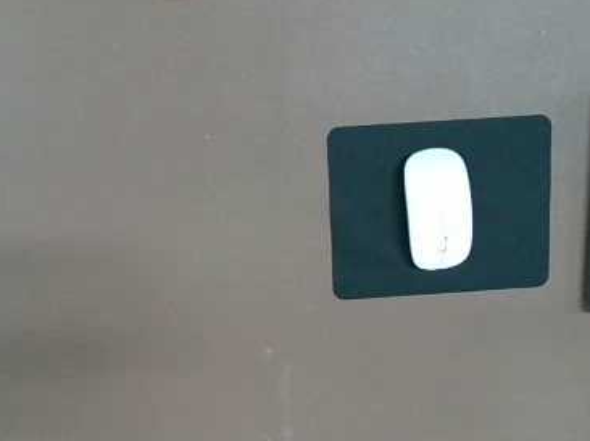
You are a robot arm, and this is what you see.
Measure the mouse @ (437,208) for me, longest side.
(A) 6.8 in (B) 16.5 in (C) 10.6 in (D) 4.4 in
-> D
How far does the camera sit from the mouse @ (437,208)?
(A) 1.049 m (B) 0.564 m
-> B
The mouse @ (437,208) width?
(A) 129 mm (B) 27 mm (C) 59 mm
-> C
